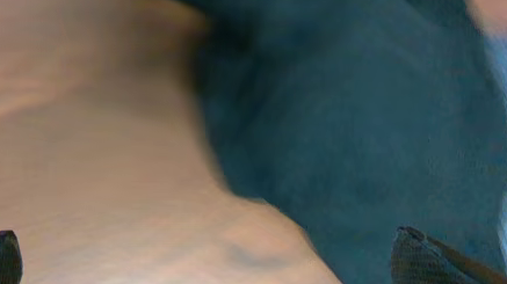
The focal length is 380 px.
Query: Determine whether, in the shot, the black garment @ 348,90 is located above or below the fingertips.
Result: above
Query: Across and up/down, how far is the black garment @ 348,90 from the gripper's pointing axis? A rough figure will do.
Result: 0.13 m right, then 0.04 m down
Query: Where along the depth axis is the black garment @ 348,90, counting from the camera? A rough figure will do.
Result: around 0.33 m
